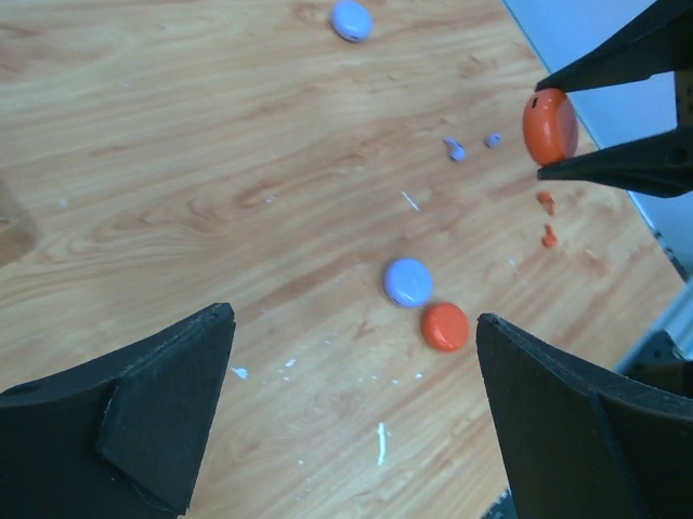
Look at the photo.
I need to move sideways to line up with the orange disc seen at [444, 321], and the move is 8.6 cm right.
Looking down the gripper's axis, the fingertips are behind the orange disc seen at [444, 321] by 14.1 cm.
